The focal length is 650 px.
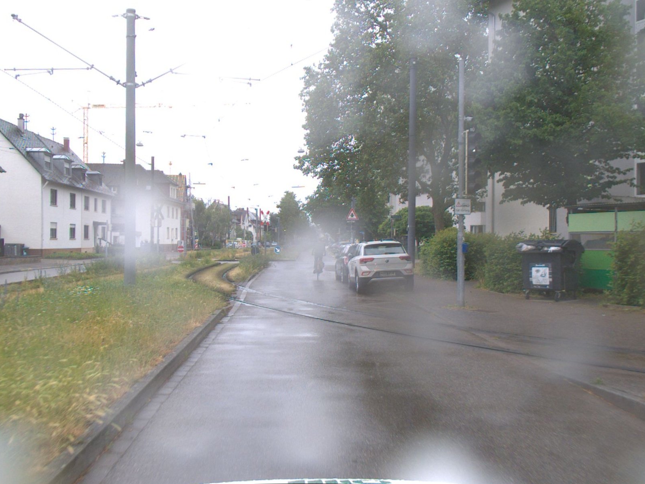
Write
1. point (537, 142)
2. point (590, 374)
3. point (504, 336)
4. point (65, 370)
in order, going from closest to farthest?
point (65, 370) < point (590, 374) < point (504, 336) < point (537, 142)

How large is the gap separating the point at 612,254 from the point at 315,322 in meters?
7.15

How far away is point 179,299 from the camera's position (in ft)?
43.3

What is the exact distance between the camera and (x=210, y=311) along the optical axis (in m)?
12.5

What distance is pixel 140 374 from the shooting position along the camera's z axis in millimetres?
6631

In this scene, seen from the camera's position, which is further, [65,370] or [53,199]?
[53,199]

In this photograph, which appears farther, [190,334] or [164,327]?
[190,334]

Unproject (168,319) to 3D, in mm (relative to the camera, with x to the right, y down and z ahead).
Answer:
(-2285, 1096, 9608)

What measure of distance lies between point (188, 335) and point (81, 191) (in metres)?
58.5

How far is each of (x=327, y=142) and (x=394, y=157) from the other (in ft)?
21.2

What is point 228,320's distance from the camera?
490 inches

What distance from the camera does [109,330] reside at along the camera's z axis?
840cm

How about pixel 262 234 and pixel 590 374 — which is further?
pixel 262 234

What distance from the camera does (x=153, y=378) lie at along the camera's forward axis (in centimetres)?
662

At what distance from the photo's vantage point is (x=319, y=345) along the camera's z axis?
9.55 m

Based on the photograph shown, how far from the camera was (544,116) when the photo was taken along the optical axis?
1851 centimetres

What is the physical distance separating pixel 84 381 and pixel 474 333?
283 inches

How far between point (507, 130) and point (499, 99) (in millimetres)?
1965

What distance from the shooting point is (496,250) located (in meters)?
19.4

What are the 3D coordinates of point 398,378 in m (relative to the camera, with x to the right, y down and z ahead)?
(0.86, 1.47, 7.42)

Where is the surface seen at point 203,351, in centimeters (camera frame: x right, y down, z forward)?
(-166, 146, 908)

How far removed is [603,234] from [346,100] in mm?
27595

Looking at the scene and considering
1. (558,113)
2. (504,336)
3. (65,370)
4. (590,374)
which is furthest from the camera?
(558,113)
